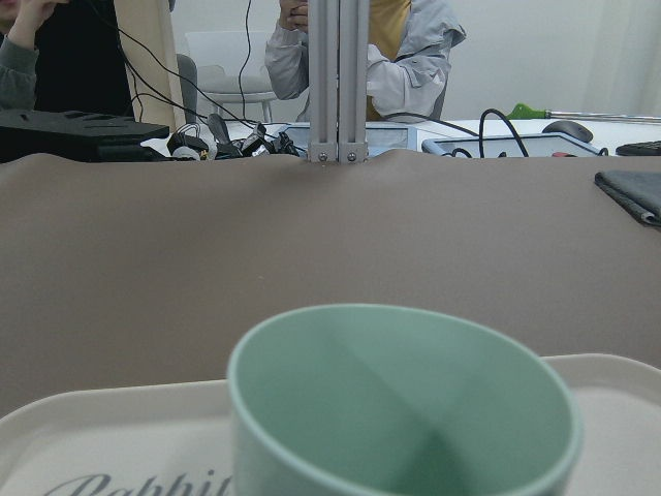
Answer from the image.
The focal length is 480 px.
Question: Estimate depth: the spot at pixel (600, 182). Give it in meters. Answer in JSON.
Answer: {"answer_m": 0.490}

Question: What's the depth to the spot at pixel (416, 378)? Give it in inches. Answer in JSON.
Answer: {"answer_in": 6.0}

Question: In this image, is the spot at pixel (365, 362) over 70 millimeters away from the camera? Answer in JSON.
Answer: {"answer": true}

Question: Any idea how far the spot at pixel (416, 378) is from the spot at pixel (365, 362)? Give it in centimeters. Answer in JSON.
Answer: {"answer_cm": 1.7}

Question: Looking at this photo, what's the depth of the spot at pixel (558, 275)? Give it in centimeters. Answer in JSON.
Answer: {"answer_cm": 33.1}

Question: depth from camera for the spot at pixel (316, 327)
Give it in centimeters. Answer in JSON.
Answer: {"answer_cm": 15.1}

